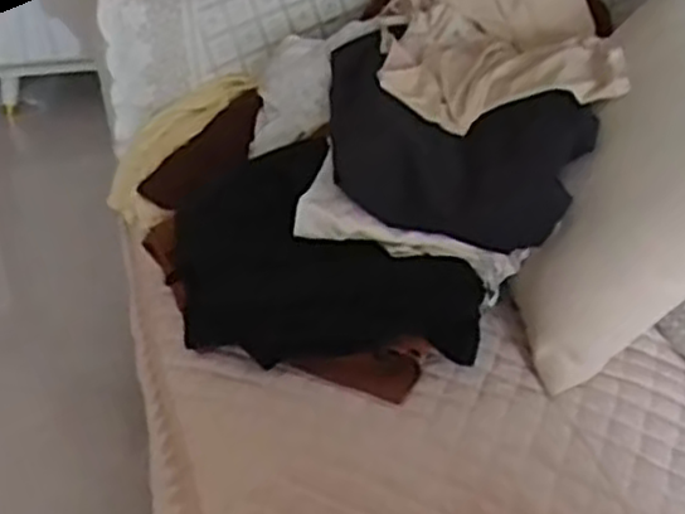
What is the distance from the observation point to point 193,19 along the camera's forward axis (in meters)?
1.263

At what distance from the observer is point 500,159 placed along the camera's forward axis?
3.026ft

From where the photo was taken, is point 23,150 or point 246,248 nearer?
point 246,248

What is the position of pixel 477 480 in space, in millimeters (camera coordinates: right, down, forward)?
(123, 203, 786)

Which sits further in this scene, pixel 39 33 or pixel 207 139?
pixel 39 33

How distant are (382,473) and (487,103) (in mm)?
413

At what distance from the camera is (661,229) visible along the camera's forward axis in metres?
0.882

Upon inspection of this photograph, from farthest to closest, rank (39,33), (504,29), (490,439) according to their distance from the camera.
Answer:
1. (39,33)
2. (504,29)
3. (490,439)

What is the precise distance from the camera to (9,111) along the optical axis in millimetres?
2357

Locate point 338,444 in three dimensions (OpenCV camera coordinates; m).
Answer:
(-0.004, 0.177, 0.824)

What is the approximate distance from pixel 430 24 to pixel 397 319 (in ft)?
1.369

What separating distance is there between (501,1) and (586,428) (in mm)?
567

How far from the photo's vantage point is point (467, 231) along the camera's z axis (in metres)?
0.935

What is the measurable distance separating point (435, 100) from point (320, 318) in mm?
279

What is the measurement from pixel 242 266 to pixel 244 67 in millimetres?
460

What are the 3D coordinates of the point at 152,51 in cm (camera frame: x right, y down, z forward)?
(-26.9, -29.2, 128.2)

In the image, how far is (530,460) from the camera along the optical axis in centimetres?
80.0

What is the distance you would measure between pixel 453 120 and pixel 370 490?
0.410 metres

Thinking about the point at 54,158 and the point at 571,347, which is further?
the point at 54,158

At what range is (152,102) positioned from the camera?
4.268 ft

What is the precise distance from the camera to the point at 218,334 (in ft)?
3.023

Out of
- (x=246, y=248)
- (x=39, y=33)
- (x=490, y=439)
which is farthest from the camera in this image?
(x=39, y=33)

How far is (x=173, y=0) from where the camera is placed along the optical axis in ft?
4.147
